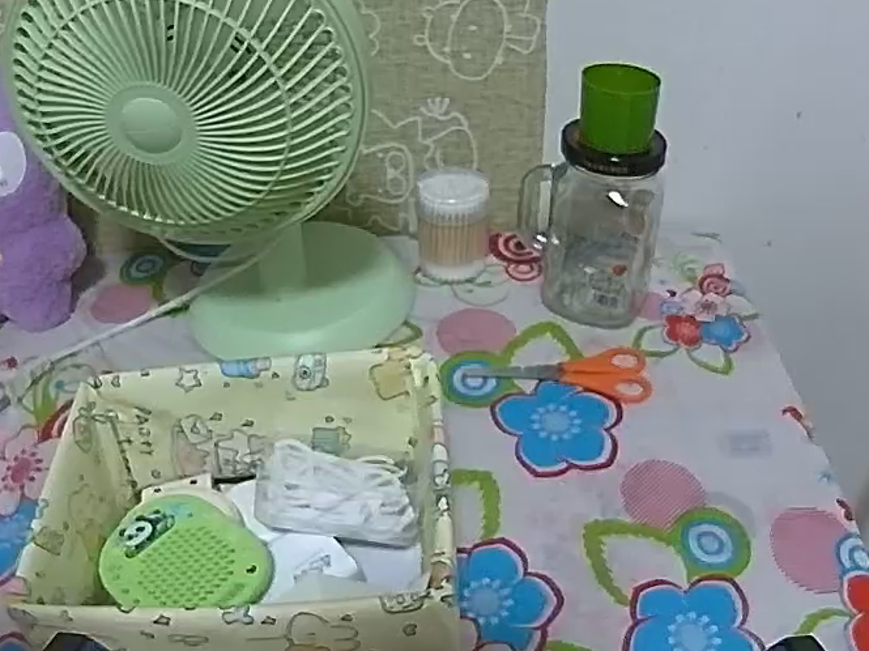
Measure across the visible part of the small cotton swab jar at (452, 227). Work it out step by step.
Real size ≈ 8.9 cm
Edges: (452, 169), (452, 281)
Apparent size = 281 - 169 = 112 px
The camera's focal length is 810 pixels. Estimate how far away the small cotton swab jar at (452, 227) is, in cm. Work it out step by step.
Depth = focal length × real size / apparent size = 810 × 8.9 / 112 = 64.4 cm
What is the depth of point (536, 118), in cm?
61.9
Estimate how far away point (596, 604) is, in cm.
42.0
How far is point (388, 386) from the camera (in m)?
0.425
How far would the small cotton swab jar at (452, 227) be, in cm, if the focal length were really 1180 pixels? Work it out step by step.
Depth = focal length × real size / apparent size = 1180 × 8.9 / 112 = 93.8 cm
